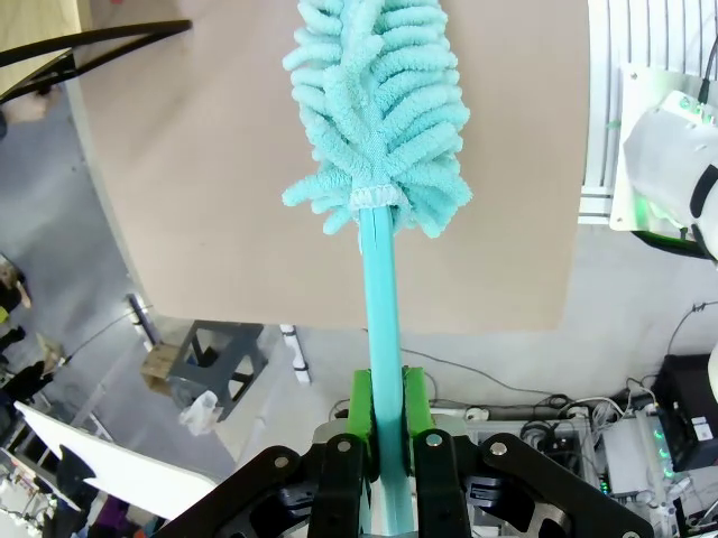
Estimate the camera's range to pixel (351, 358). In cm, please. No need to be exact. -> 185
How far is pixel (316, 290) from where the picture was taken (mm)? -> 512
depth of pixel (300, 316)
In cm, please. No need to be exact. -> 54
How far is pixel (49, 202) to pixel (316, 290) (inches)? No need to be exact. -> 82
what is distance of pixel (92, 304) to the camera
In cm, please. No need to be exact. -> 209
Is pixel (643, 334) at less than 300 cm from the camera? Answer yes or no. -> yes
